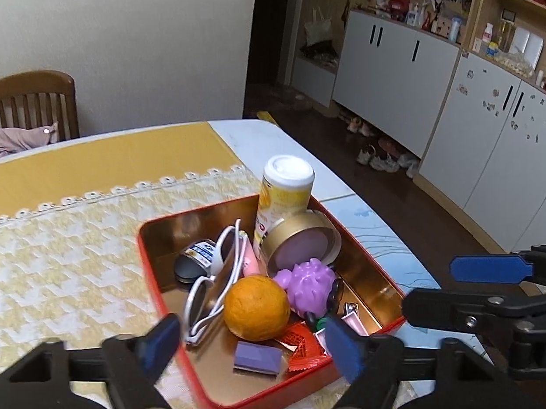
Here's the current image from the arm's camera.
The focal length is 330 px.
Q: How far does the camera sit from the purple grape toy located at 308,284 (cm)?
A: 27.1 cm.
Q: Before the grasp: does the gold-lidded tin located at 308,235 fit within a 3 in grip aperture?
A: Yes.
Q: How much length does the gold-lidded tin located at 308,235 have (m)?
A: 0.073 m.
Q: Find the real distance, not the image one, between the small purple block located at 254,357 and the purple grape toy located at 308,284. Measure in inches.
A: 3.0 in.
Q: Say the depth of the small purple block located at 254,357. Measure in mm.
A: 248 mm.
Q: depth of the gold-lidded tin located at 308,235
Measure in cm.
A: 28.0 cm.
